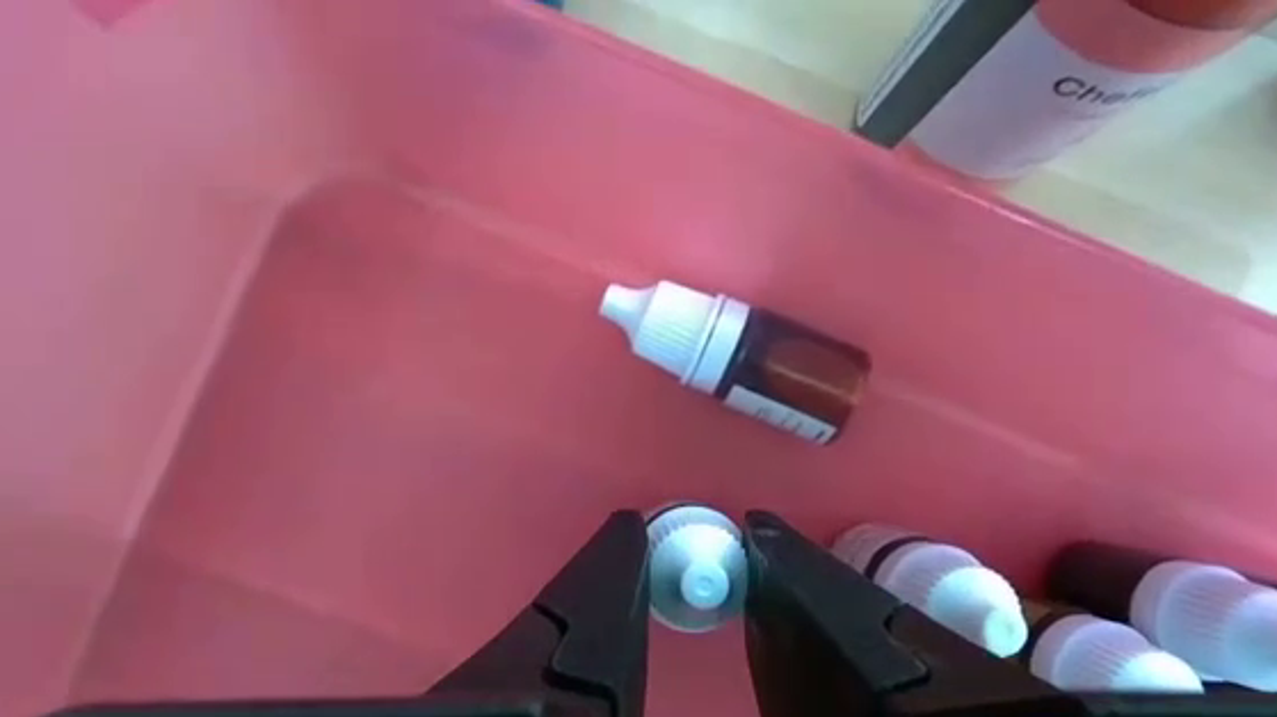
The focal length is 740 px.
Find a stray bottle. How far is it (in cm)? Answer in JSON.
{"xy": [786, 375], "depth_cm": 13.0}
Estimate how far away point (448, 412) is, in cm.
14.4
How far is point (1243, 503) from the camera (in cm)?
14.5
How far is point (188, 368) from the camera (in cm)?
14.1
